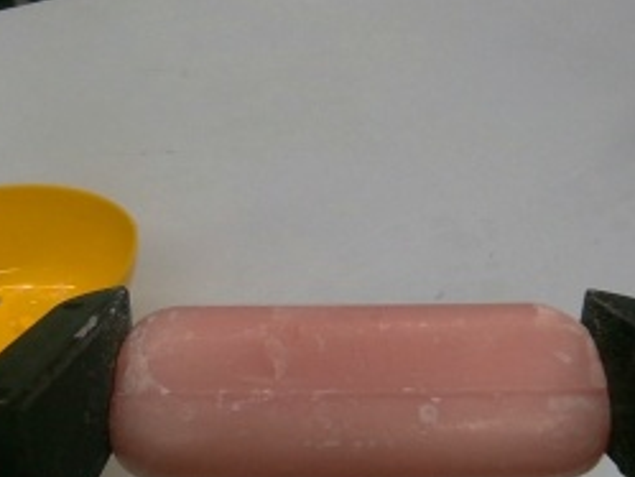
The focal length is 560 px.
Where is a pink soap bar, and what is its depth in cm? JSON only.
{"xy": [409, 399], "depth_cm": 7.8}
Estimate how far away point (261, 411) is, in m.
0.077
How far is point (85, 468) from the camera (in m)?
0.076
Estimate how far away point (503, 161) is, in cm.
29.1
